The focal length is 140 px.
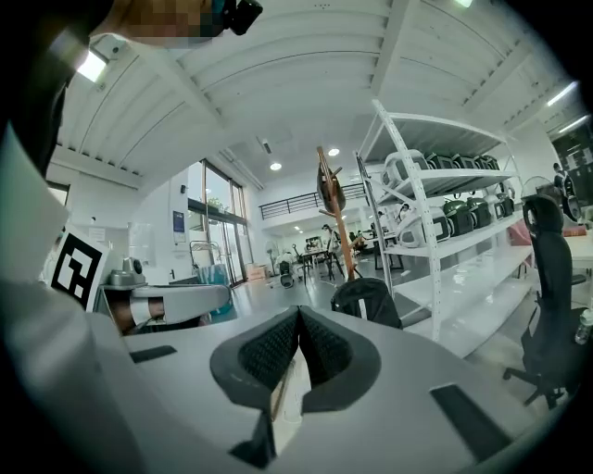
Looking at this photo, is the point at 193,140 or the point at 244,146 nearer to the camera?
the point at 193,140

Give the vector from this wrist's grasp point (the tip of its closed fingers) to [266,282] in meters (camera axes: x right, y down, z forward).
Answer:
(-1.067, 1.411, 4.318)

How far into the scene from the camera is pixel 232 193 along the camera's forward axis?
218.55 inches

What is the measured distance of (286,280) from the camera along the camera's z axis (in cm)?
334.4

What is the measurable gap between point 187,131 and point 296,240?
215.32 inches

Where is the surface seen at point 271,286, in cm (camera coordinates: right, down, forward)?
(-79.0, 135.9, 378.9)

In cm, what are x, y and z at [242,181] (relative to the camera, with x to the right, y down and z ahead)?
(-265.0, -264.0, 602.0)

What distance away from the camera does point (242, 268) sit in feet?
17.18

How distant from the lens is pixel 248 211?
638.7cm

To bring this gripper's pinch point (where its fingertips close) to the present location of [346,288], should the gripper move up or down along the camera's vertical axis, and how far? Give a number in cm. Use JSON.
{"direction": "down", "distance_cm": 17.7}

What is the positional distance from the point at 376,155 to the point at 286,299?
2.64 m

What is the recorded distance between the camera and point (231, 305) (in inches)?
99.35

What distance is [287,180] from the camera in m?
6.58

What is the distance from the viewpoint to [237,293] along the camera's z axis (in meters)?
3.63

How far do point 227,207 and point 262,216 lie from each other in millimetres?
1742

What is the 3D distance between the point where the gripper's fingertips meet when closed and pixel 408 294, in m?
1.20

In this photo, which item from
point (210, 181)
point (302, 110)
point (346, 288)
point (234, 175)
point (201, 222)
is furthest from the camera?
point (234, 175)

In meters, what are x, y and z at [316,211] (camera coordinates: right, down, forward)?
(0.791, -1.227, 6.299)

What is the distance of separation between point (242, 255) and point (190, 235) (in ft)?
8.13

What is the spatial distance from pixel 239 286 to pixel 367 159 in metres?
4.88

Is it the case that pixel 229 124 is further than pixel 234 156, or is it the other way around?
pixel 234 156

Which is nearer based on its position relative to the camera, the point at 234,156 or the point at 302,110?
the point at 302,110

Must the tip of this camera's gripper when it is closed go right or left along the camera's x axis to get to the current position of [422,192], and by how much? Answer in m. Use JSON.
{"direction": "right", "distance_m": 0.641}

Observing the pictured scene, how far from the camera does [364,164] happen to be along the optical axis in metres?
1.18

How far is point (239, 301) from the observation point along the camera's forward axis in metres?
2.89

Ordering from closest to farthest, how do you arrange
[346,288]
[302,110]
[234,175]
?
[346,288], [302,110], [234,175]

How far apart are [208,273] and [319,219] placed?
504.4 centimetres
